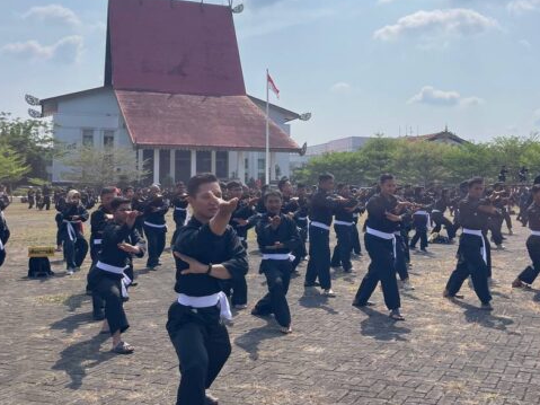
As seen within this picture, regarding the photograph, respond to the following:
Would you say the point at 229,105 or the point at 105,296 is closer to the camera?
the point at 105,296

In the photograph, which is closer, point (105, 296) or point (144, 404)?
point (144, 404)

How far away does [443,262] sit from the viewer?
15.1 metres

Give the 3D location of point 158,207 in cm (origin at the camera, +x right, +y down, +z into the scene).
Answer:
(-230, 9, 1293)

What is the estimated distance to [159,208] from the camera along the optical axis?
13077 mm

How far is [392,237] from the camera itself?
922 centimetres

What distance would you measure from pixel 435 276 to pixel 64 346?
25.7 feet

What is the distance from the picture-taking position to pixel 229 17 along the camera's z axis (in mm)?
58319

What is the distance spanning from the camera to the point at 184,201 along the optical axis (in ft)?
49.1

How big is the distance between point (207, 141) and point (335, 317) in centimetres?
3857

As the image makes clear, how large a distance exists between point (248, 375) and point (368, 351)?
5.32 feet

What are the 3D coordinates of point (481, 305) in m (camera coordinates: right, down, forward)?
(3.43, 1.66, 9.71)

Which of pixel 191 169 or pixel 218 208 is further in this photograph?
pixel 191 169

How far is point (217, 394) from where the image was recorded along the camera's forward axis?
19.7ft

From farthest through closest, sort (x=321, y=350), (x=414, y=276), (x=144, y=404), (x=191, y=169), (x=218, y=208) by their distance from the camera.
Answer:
(x=191, y=169), (x=414, y=276), (x=321, y=350), (x=144, y=404), (x=218, y=208)

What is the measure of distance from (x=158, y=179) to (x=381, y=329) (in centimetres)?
4179

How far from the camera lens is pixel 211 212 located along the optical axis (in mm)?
4867

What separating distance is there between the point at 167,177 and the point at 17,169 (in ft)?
41.7

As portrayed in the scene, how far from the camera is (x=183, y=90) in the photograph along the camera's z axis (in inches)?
2116

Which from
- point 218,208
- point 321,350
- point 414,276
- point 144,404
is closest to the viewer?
point 218,208

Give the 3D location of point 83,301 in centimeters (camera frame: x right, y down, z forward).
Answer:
(-310, 166, 1061)

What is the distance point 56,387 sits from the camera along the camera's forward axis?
636 centimetres

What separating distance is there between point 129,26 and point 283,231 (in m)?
50.4
